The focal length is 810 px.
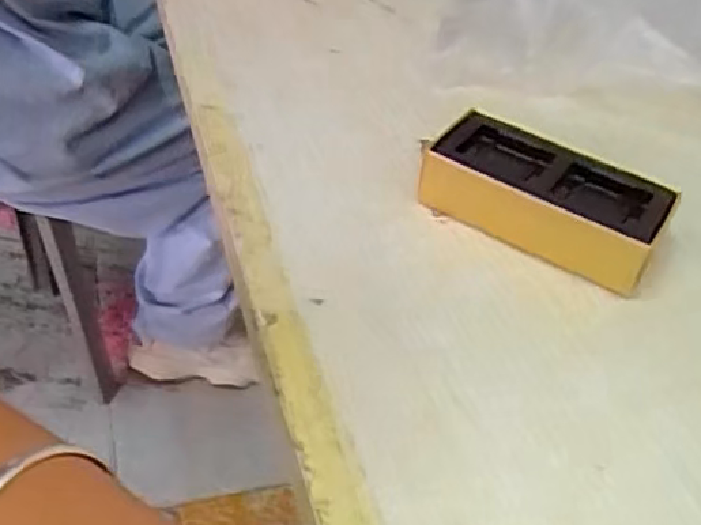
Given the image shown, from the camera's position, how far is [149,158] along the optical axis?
88.7 cm

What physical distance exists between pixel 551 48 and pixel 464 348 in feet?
0.78

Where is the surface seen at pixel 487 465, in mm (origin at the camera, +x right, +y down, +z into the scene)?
(50, 74, 294)

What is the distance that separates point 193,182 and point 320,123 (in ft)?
1.77

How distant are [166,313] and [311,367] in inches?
33.38

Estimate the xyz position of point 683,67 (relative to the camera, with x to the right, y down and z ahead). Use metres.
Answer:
(0.193, -0.113, 0.462)

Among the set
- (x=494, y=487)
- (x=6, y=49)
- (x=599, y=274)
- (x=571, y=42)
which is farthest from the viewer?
(x=6, y=49)

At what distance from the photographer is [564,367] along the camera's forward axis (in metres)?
0.33

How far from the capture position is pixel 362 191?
0.42 meters

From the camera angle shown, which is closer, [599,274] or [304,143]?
[599,274]

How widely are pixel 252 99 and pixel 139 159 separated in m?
0.44

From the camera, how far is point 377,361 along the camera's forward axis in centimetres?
32.5

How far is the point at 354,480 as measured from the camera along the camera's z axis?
28.1 centimetres

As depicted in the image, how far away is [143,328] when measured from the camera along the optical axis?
115.4 cm

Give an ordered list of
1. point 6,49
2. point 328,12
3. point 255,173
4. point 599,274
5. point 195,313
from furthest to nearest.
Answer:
point 195,313 → point 6,49 → point 328,12 → point 255,173 → point 599,274

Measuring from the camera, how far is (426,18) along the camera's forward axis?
0.57 m

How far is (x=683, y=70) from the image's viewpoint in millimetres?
462

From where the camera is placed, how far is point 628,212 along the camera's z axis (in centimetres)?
37.7

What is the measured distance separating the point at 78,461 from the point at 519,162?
249 millimetres

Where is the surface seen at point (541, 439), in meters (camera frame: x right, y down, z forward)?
(0.072, 0.067, 0.304)

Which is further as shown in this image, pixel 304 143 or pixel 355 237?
pixel 304 143

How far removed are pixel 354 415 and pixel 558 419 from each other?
0.08m

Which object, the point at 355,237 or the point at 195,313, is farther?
the point at 195,313
